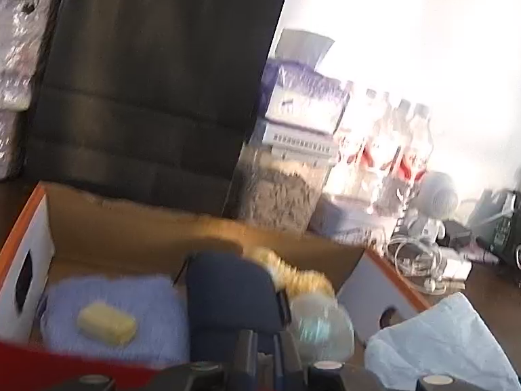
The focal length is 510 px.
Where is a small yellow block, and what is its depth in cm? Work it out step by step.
Location: (101, 321)
Edge pixels: (79, 311), (134, 336)
Span in the image = √((134 - 79)² + (336 - 311)²) = 60 px
Actual span ≈ 3.6 cm
Distance from the camera = focal length · actual span / span in the image = 510 · 3.6 / 60 = 30.6 cm
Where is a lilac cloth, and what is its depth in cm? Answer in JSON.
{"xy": [154, 303], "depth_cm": 33.2}
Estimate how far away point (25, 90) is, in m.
0.536
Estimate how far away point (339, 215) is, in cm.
67.3
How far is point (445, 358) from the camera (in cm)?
21.5
